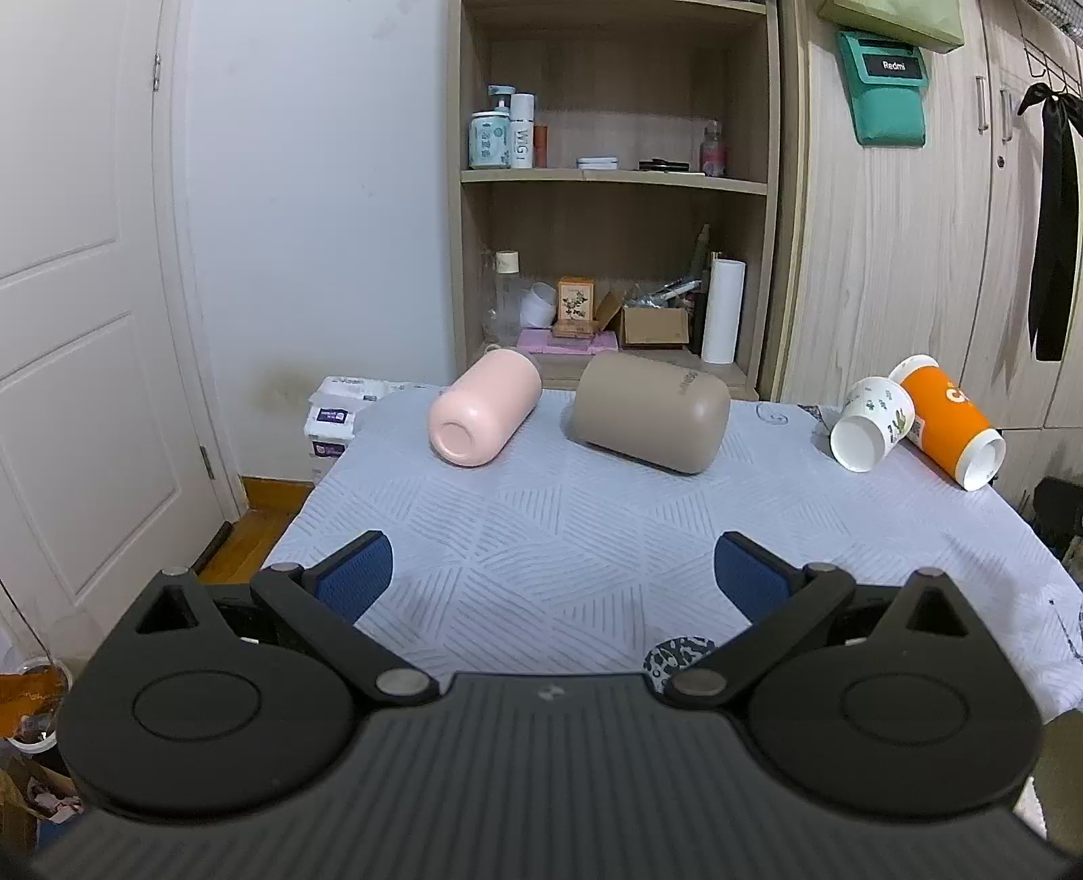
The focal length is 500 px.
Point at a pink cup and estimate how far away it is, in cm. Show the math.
Location: (484, 410)
Edge pixels: (453, 383), (515, 432)
Size in the image = √((515 − 453)² + (432 − 383)²) = 79 px
Actual size ≈ 6.1 cm
Depth = focal length × actual size ÷ size in the image = 500 × 6.1 ÷ 79 = 38.6 cm
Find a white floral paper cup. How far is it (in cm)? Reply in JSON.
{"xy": [872, 424], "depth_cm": 34.2}
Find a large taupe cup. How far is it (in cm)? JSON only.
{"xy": [647, 420], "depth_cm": 35.3}
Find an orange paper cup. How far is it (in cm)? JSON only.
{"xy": [952, 420], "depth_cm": 34.5}
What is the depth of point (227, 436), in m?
1.32
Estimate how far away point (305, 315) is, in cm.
114.6
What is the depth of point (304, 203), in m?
1.03
